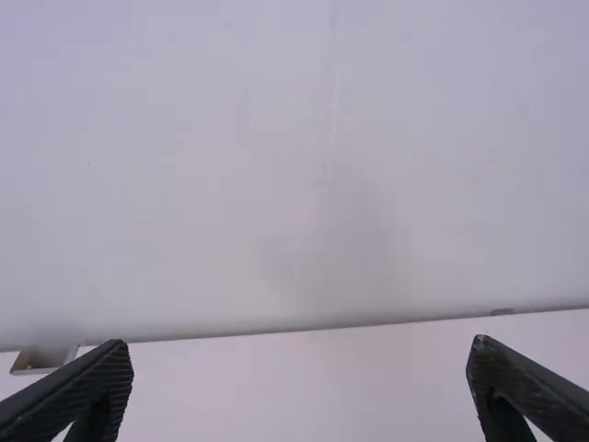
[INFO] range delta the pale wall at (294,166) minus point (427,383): -2.8 inches
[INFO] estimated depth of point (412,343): 17.2 inches
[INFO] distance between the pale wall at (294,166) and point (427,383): 11.0 inches
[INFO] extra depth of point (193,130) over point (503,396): 8.6 inches
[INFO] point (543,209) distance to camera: 15.1 inches
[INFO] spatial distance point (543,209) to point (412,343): 8.2 inches
